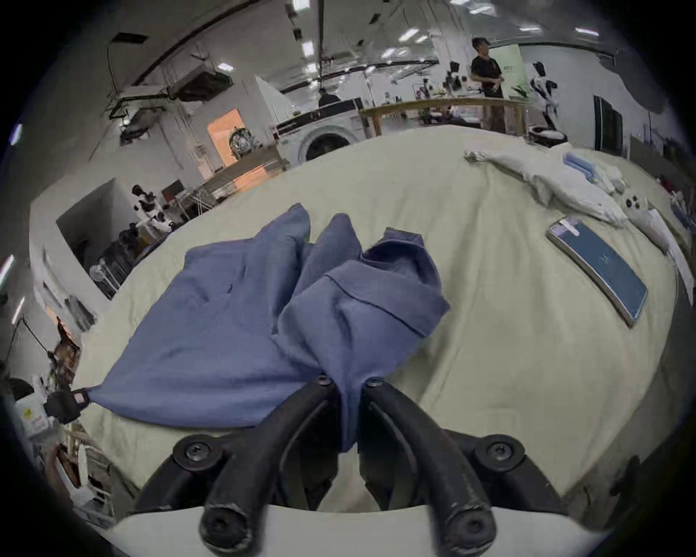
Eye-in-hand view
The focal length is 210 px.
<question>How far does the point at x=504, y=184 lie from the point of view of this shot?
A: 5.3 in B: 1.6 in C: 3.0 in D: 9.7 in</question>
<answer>D</answer>
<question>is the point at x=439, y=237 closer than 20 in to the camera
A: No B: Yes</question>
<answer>B</answer>
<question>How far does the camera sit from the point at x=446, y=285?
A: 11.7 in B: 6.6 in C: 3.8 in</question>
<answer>B</answer>
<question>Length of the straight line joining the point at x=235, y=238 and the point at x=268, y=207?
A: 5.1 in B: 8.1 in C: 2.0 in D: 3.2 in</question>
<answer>A</answer>
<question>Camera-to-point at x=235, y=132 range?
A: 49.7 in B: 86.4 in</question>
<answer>A</answer>
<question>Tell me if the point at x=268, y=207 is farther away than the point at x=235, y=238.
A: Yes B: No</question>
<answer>A</answer>
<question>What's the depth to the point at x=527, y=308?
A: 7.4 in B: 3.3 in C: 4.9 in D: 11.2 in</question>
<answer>C</answer>
